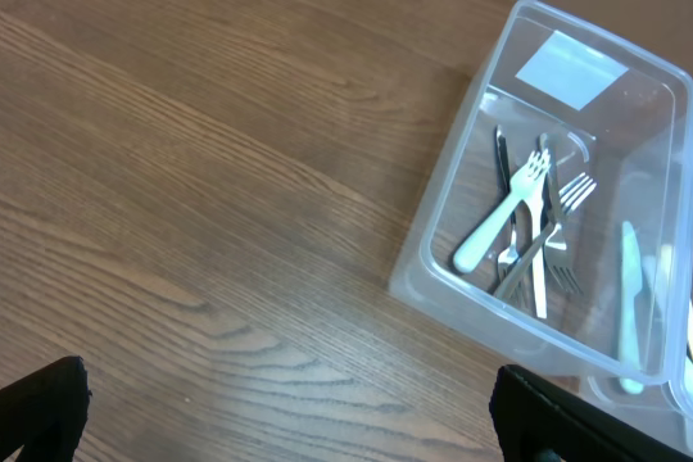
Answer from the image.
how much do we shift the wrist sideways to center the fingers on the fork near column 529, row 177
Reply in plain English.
Lining my fingers up with the fork near column 529, row 177 takes a sideways move of 24.0 centimeters right.
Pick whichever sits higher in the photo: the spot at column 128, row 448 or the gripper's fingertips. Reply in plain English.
The gripper's fingertips are higher in the photo.
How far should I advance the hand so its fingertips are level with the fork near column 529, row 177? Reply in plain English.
The forward distance from the fingertips along the gripper's axis to the fork near column 529, row 177 is 33.3 centimeters.
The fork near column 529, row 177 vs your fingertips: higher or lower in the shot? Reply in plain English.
The fork near column 529, row 177 is higher in the shot.
